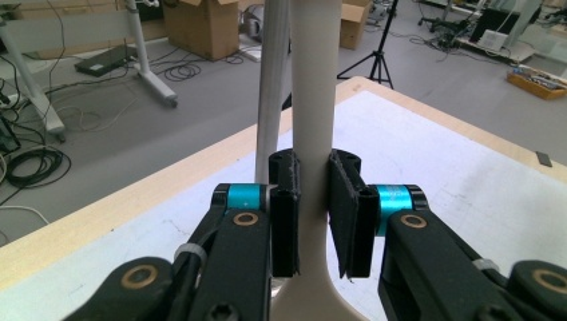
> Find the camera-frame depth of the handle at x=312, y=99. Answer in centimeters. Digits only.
9.3
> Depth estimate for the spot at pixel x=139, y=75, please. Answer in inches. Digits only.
76.3
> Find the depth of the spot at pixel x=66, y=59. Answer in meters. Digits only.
2.015
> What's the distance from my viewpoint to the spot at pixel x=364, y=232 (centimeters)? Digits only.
7.9
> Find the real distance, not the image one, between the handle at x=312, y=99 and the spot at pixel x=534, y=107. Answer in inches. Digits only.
116.0
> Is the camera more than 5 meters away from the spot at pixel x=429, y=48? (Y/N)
N
